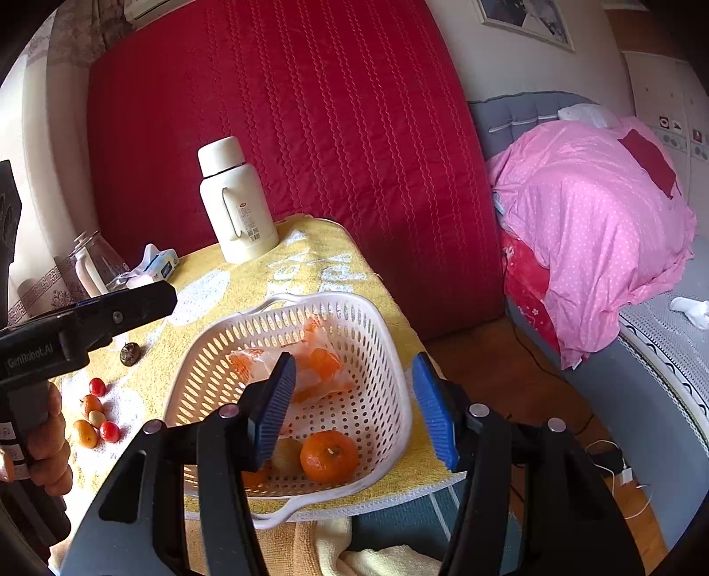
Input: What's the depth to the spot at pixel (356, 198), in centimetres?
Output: 98.4 cm.
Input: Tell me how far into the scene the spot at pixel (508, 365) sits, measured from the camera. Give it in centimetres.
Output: 96.4 cm.
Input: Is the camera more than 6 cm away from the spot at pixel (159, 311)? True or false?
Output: True.
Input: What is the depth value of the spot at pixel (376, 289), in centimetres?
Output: 36.0 cm.
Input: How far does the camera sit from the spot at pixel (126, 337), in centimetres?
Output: 37.1 cm.
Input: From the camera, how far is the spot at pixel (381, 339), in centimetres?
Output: 18.4 cm.
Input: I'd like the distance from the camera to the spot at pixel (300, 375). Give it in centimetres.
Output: 19.6 cm.
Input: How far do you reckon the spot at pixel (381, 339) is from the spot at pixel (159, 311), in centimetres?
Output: 14.0 cm.
